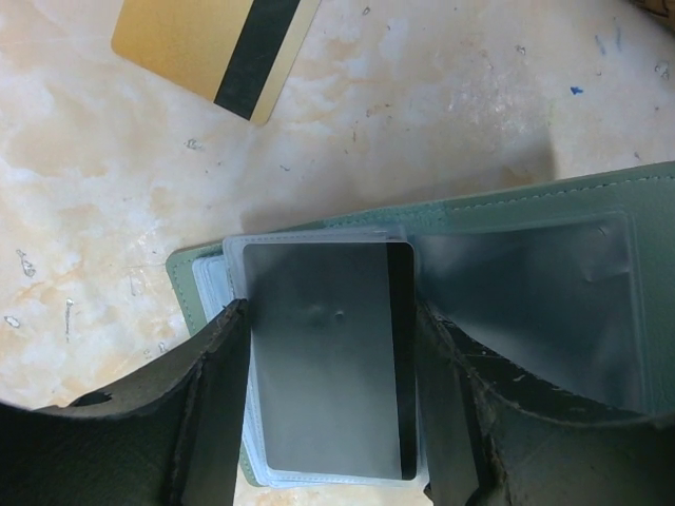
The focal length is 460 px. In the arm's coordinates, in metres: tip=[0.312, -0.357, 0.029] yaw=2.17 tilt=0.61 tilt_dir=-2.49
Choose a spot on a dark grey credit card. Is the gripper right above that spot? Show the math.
Dark grey credit card: pixel (327, 349)
Going straight down, the gripper lands at: (334, 311)
Offset right in the picture ≈ -0.002 m
Offset up in the picture ≈ -0.014 m
Picture right, in the arm's axes = (cos(yaw), sin(yaw)) = (cos(2.17), sin(2.17)) = (-0.564, 0.826)
Picture up, in the arm's axes = (-sin(yaw), cos(yaw)) = (-0.826, -0.564)
Move = offset right × picture right + offset up × picture up = -0.002 × (-0.564, 0.826) + (-0.014) × (-0.826, -0.564) = (0.013, 0.006) m
Target = tip + move = (0.312, -0.357) + (0.013, 0.006) = (0.325, -0.351) m
Length of the move = √(0.013² + 0.006²) = 0.014 m
Lined up (within 0.02 m)? 0.014 < 0.02, so yes
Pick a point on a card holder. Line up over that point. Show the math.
Card holder: pixel (666, 201)
Going straight down, the gripper lands at: (334, 311)
Offset right in the picture ≈ 0.085 m
Offset up in the picture ≈ 0.040 m
Picture right, in the arm's axes = (cos(yaw), sin(yaw)) = (cos(2.17), sin(2.17)) = (-0.564, 0.826)
Picture up, in the arm's axes = (-sin(yaw), cos(yaw)) = (-0.826, -0.564)
Move = offset right × picture right + offset up × picture up = 0.085 × (-0.564, 0.826) + 0.040 × (-0.826, -0.564) = (-0.081, 0.048) m
Target = tip + move = (0.312, -0.357) + (-0.081, 0.048) = (0.231, -0.309) m
Length of the move = √((-0.081)² + 0.048²) = 0.094 m
Lined up to begin with (within 0.02 m)? 0.094 ≥ 0.02, so no
